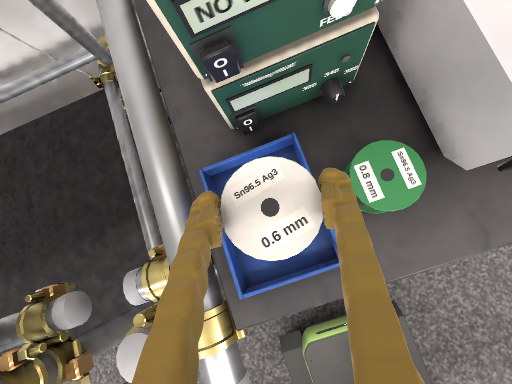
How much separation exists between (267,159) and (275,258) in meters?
0.062

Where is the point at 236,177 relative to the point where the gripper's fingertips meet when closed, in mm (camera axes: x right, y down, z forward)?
(-22, -13, -5)

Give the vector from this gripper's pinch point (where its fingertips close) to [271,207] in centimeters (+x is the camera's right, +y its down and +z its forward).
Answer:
(0.0, 0.6, -1.1)

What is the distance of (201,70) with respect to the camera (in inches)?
7.46

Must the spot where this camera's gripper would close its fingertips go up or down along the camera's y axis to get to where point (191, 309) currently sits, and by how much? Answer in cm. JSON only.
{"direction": "down", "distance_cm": 3.5}

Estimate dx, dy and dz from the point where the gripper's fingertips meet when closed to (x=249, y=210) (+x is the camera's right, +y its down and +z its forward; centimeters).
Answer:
(-1.3, 0.8, -0.9)

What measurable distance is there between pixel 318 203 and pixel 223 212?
6.0 centimetres

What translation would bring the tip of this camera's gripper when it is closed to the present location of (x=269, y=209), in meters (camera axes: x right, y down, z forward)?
(-0.001, 0.007, -0.011)

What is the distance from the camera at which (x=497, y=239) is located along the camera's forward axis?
0.831 feet

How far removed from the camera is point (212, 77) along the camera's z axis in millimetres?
189

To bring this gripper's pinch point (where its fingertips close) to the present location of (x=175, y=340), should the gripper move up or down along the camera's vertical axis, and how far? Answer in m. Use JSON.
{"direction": "down", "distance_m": 0.037}

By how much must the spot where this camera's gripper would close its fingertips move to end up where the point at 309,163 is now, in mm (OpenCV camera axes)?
(51, -36, 118)

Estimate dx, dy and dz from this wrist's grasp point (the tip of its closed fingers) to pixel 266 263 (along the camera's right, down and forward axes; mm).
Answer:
(2, 73, 107)

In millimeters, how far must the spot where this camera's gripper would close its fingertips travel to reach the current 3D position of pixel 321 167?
135

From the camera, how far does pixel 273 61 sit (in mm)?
208

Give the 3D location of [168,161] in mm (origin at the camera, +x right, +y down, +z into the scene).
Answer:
(-107, -37, 315)

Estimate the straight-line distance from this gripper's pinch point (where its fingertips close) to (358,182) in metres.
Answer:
0.107

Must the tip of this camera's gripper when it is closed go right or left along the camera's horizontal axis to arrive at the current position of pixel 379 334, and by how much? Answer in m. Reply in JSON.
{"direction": "right", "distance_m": 0.020}

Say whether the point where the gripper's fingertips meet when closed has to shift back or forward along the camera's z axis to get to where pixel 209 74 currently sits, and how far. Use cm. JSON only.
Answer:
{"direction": "forward", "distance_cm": 2.2}

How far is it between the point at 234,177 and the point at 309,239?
6.1cm
